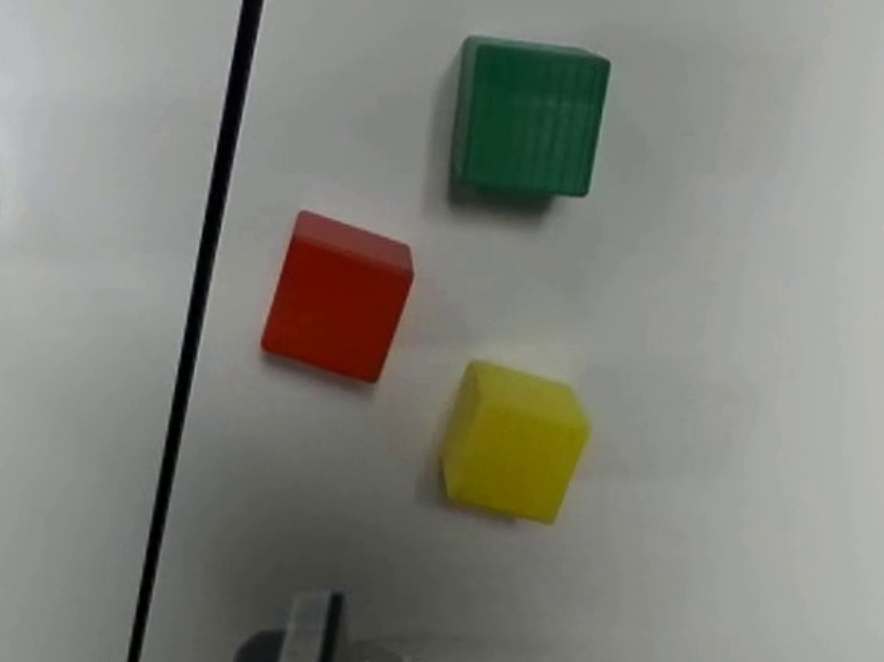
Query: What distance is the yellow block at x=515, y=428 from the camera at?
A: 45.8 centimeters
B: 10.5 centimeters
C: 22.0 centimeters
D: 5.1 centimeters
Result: A
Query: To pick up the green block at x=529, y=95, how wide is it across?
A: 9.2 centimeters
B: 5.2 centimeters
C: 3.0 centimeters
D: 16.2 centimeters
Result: B
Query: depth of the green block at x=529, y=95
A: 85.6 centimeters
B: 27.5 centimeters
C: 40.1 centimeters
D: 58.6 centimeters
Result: C
